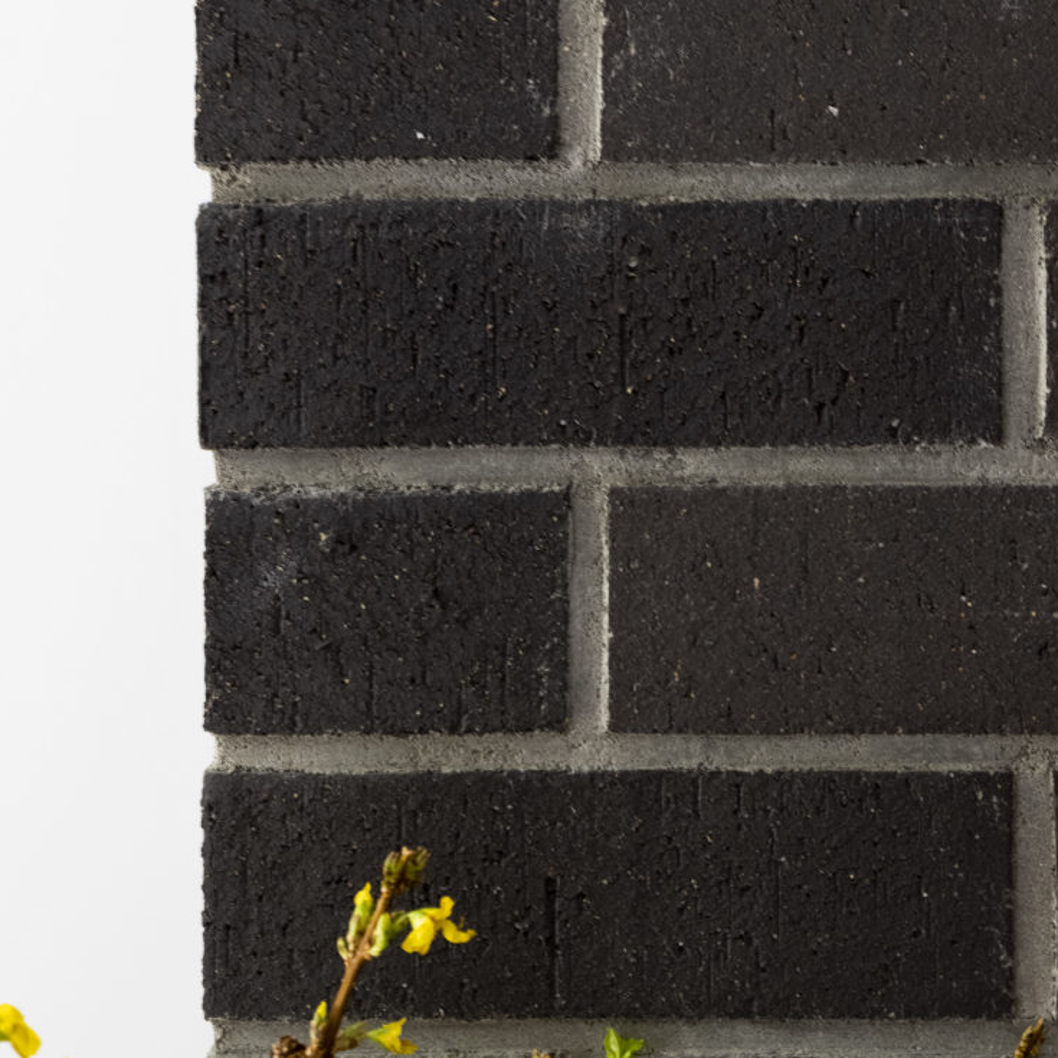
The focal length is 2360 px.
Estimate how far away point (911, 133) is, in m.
0.579
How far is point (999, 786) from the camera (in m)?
0.580
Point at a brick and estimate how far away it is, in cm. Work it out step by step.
Pixel: (602, 327)
Opposite edges: (209, 327), (996, 320)
Span in the image = sqrt((996 - 209)^2 + (327 - 320)^2) = 787 px
Real span ≈ 19.4 cm
Depth = focal length * real span / span in the image = 2360 * 19.4 / 787 = 58.2 cm
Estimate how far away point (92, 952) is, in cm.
79.1
